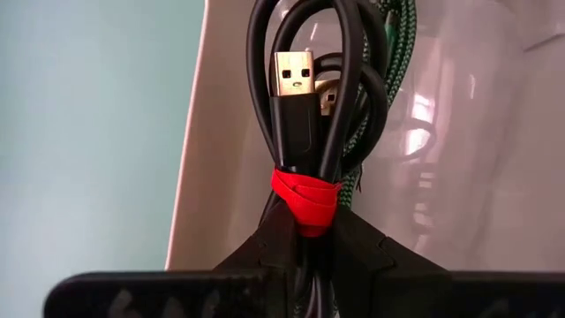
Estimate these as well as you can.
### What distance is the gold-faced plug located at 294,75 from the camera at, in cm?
It's 8.2 cm away.

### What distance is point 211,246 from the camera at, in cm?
It's 13.8 cm away.

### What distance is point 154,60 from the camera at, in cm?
It's 15.9 cm away.

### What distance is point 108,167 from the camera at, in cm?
It's 16.9 cm away.

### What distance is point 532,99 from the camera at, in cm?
It's 12.8 cm away.

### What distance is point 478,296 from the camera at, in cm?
It's 3.6 cm away.

